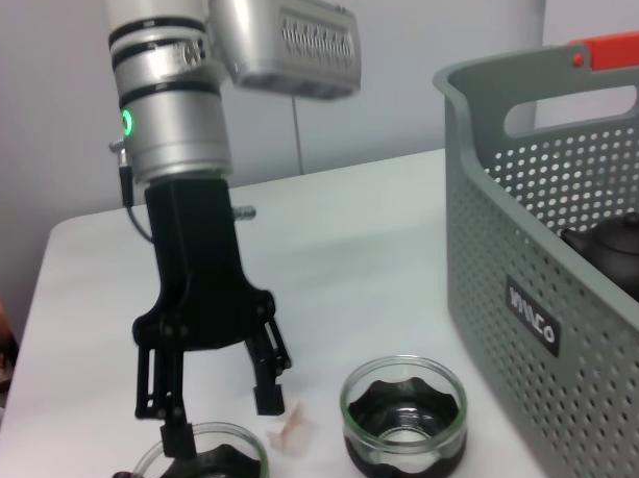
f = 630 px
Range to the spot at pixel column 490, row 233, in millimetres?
About 379mm from the camera.
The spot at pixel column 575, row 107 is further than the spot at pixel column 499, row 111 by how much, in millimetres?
Close to 282mm.
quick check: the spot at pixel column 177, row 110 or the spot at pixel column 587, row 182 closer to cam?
The spot at pixel column 177, row 110 is the nearer one.
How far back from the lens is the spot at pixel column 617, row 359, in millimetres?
The depth is 278mm.
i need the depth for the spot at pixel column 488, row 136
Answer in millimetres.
Somewhere near 476mm.
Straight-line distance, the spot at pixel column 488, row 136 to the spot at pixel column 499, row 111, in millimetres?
Roughly 20mm.
